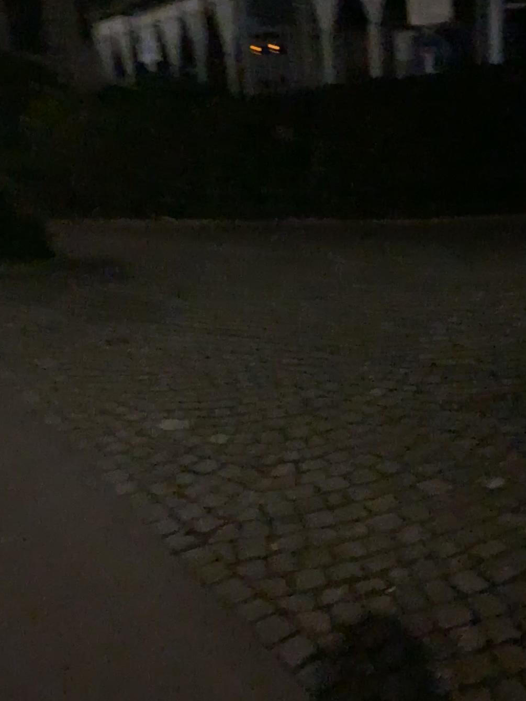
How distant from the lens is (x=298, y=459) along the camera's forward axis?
304 centimetres

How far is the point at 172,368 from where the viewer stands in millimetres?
4132

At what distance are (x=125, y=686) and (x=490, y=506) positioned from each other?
124 cm

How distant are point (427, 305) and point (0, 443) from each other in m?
2.62

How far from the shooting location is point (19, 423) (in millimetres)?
3561

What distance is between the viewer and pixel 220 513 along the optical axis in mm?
2699

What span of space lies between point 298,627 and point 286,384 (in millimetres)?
1780

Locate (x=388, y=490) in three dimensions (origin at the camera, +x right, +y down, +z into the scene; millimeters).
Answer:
(414, 462, 2740)

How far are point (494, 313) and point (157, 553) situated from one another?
108 inches

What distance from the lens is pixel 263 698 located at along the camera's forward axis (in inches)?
73.7

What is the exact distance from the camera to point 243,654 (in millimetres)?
2020

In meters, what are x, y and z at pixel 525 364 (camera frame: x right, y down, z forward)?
(1.17, 0.07, 3.74)

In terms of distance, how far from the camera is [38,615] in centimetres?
224

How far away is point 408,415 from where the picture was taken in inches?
131

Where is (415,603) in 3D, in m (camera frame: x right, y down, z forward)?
(0.40, 0.66, 2.14)

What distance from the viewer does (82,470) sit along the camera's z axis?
3.08 metres
